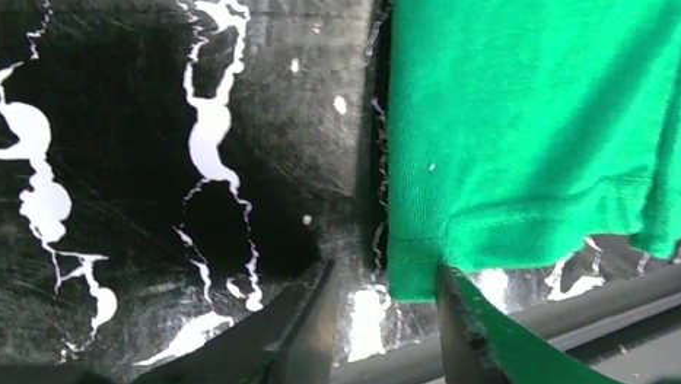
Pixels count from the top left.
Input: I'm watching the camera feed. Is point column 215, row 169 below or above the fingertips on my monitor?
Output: above
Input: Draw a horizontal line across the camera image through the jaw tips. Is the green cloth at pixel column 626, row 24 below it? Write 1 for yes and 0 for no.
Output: 0
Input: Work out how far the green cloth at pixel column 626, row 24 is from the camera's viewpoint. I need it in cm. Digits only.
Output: 16.6
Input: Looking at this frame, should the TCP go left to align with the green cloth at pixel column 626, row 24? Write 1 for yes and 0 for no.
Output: 0
